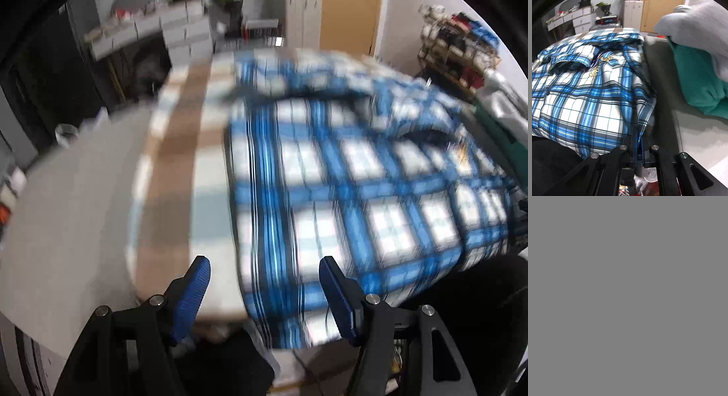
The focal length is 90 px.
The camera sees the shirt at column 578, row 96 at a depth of 17.9cm.
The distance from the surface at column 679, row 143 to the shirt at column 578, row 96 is 20.4cm.
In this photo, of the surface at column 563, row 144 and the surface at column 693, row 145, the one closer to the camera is the surface at column 693, row 145.
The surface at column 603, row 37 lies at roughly 27.9cm from the camera.
